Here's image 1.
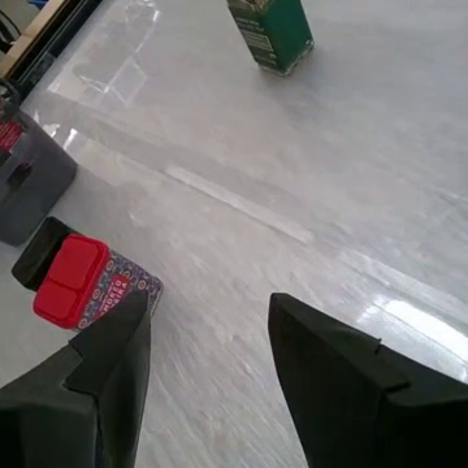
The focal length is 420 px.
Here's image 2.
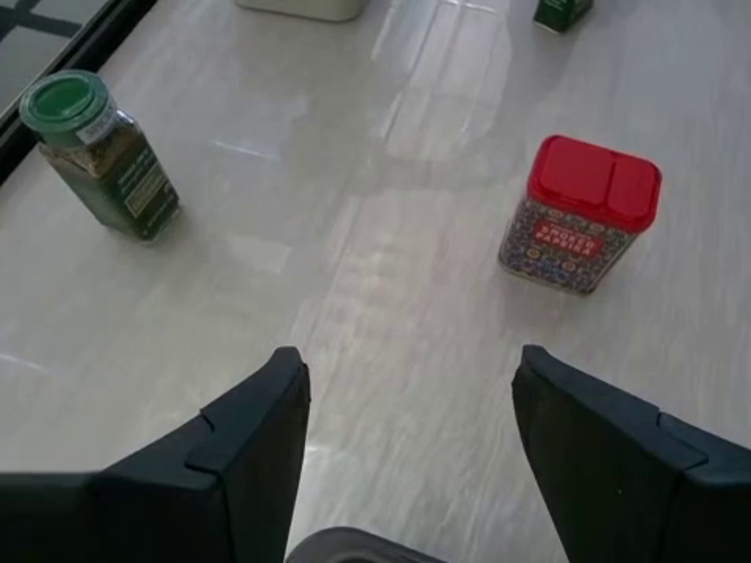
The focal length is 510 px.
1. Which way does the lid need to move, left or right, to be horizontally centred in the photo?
left
